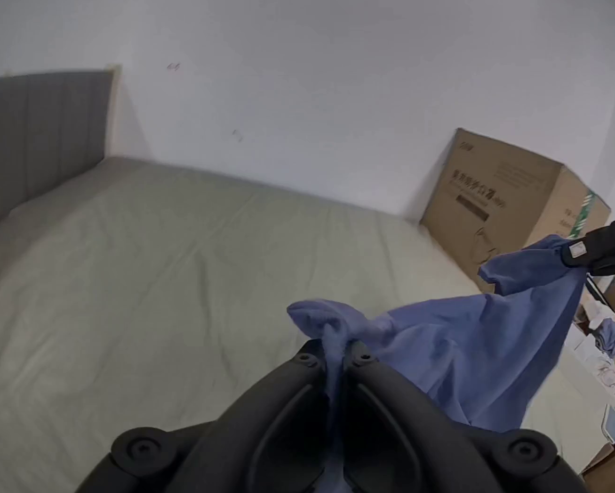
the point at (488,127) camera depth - 103.8 centimeters
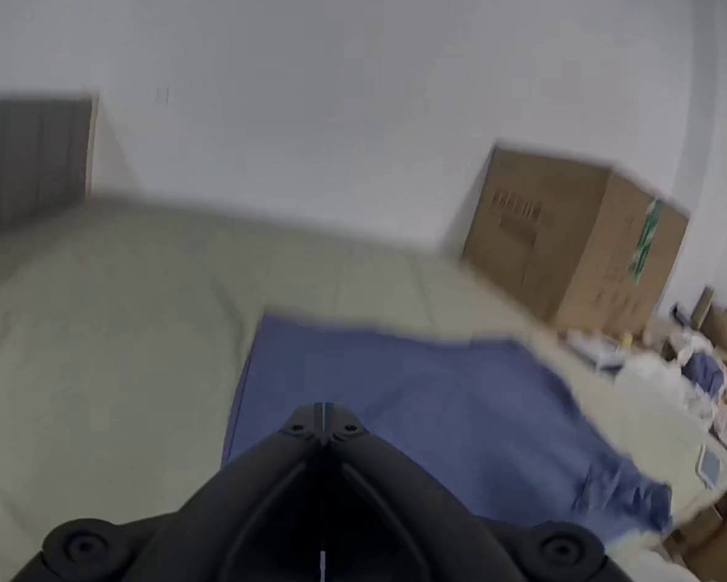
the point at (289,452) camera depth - 8.4 centimeters
